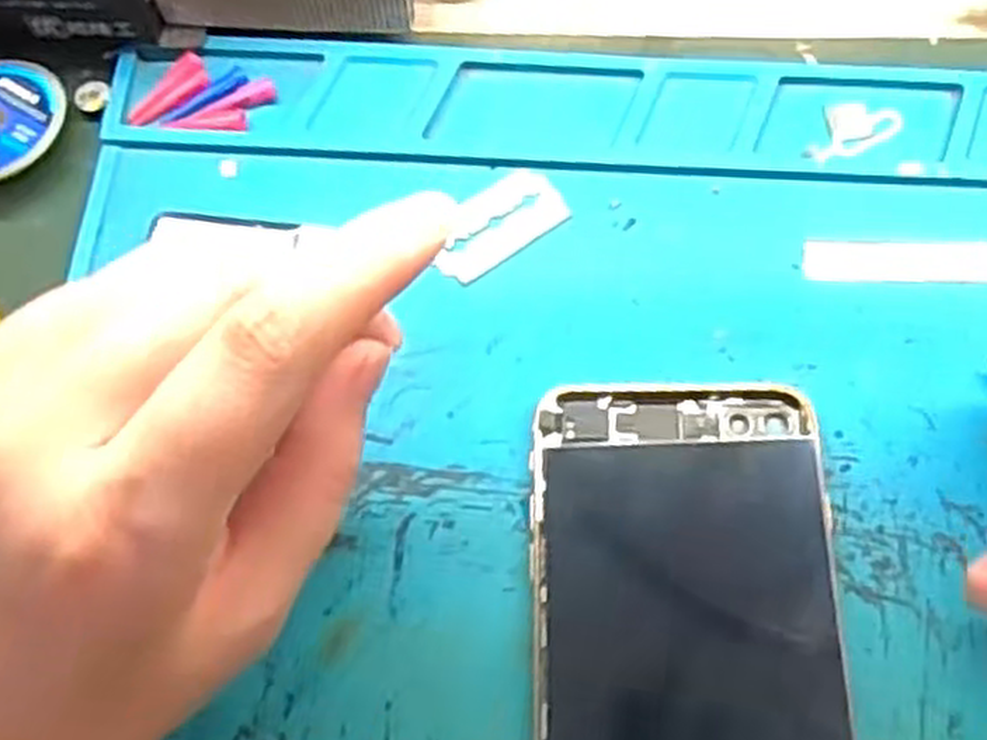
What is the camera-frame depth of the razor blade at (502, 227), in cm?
29.9
